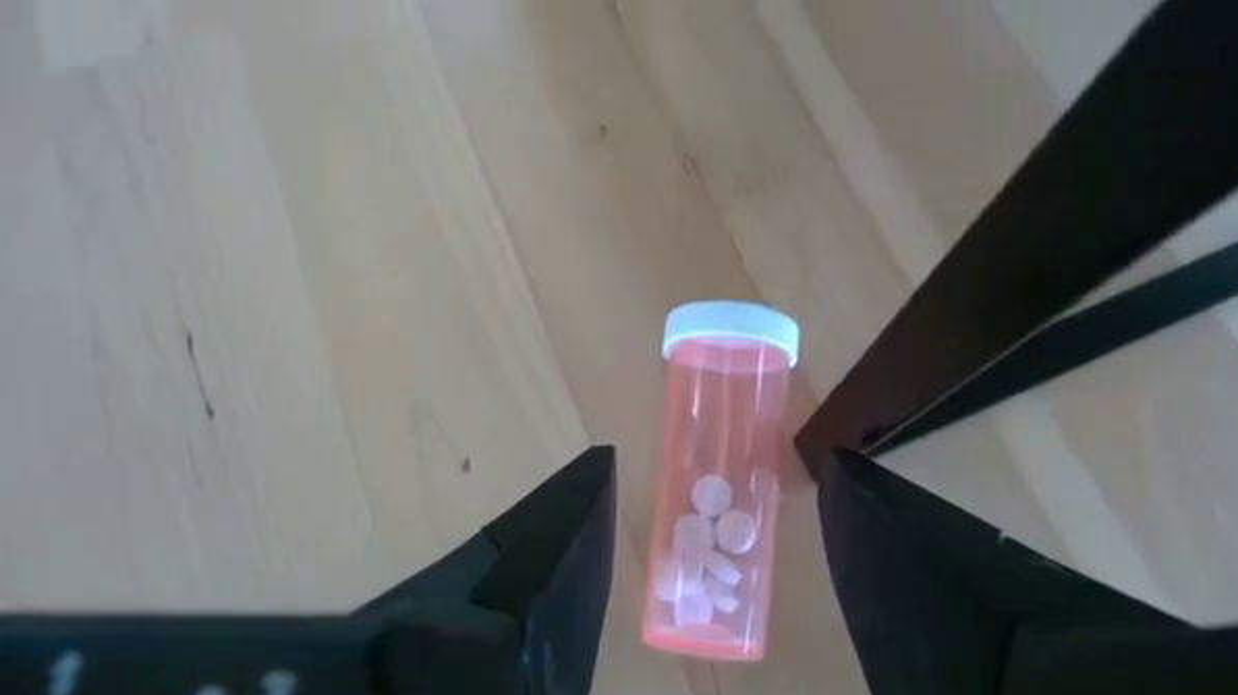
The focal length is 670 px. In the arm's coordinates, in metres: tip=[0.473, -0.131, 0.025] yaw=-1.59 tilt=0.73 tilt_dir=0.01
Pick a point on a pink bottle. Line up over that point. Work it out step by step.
Pink bottle: pixel (714, 509)
Going straight down, the gripper lands at: (719, 495)
Error right in the image ≈ -0.001 m
Error up in the image ≈ -0.003 m
Image right, in the arm's axes = (cos(yaw), sin(yaw)) = (cos(-1.59), sin(-1.59)) = (-0.019, -1.000)
Image up, in the arm's axes = (-sin(yaw), cos(yaw)) = (1.000, -0.019)
Move = error right × image right + error up × image up = -0.001 × (-0.019, -1.000) + (-0.003) × (1.000, -0.019) = (-0.003, 0.001) m
New position = tip + move = (0.473, -0.131) + (-0.003, 0.001) = (0.470, -0.130) m
Distance to move = √((-0.003)² + 0.001²) = 0.003 m
Already lined up (within 0.02 m)? 0.003 < 0.02, so yes
